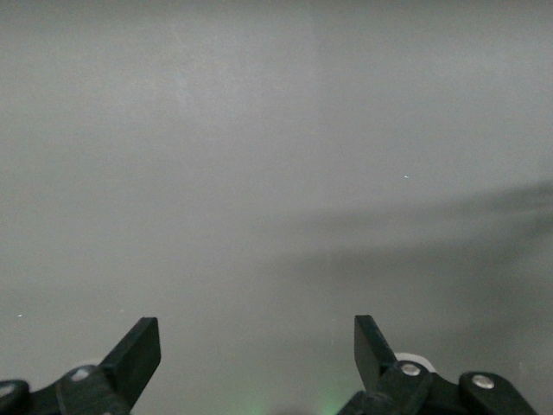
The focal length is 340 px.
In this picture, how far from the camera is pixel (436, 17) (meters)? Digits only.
0.501
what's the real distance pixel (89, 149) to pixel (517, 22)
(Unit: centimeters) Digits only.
69.4
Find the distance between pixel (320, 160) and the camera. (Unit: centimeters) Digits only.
54.6
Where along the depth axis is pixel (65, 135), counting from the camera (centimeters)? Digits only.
53.5
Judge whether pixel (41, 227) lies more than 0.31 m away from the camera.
yes
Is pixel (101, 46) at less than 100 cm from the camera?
yes
